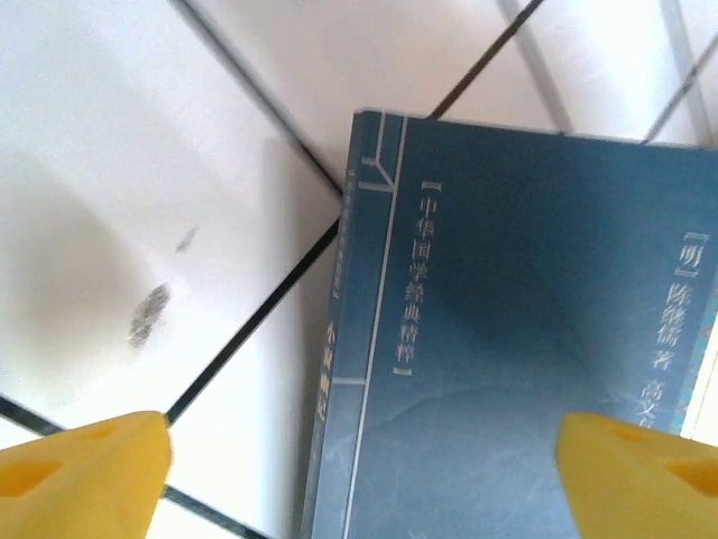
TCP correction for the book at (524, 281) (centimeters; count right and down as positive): (3.9, -2.3)
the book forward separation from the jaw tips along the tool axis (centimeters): 2.7
